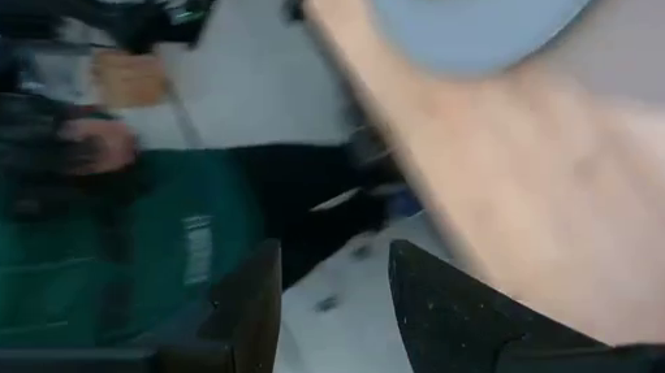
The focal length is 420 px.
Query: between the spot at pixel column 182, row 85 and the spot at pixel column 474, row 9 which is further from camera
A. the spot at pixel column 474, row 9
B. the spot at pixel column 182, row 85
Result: B
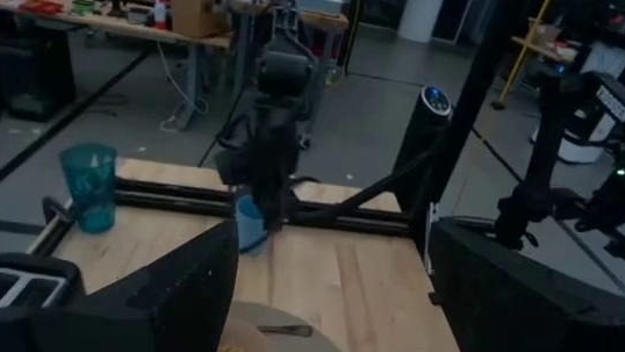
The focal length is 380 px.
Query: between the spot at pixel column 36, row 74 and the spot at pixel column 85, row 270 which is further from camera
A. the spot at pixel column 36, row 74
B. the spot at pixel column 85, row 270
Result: A
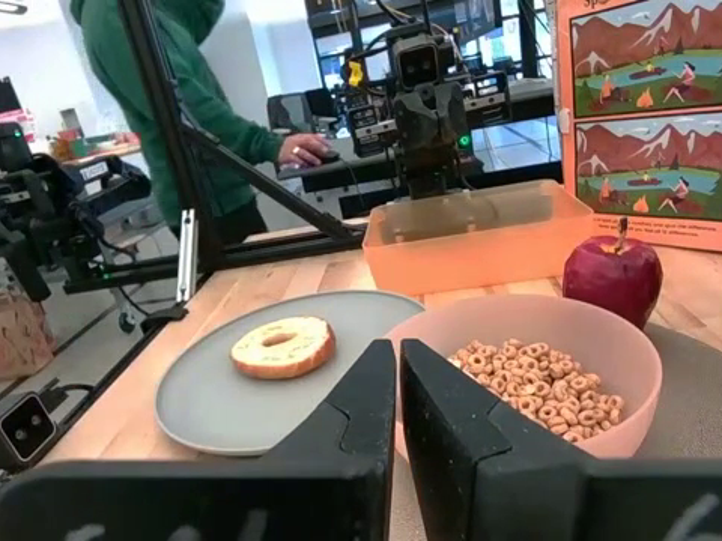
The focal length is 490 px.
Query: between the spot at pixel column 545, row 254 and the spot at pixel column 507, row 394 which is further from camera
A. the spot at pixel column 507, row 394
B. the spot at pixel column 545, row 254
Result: B
